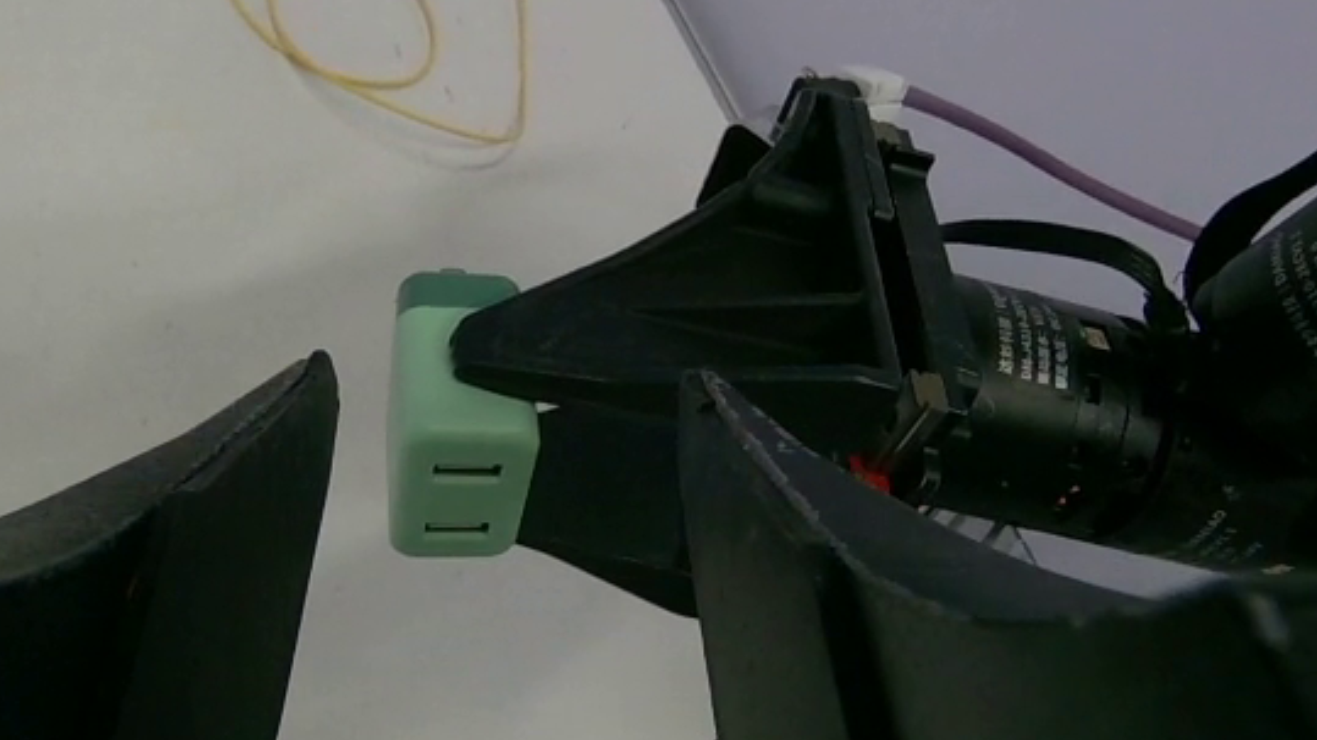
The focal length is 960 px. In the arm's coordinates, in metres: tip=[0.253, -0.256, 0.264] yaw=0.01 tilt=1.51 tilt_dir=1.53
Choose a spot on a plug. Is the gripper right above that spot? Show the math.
Plug: at (463, 450)
Going straight down, the gripper lands at: (50, 660)
Offset right in the image ≈ 0.011 m
Offset up in the image ≈ 0.002 m
Image right, in the arm's axes = (cos(yaw), sin(yaw)) = (cos(0.01), sin(0.01)) = (1.000, 0.010)
Image up, in the arm's axes = (-sin(yaw), cos(yaw)) = (-0.010, 1.000)
Move = offset right × image right + offset up × image up = 0.011 × (1.000, 0.010) + 0.002 × (-0.010, 1.000) = (0.011, 0.002) m
New position = tip + move = (0.253, -0.256) + (0.011, 0.002) = (0.264, -0.254) m
Distance to move = √(0.011² + 0.002²) = 0.011 m
Lined up (within 0.02 m)? 0.011 < 0.02, so yes
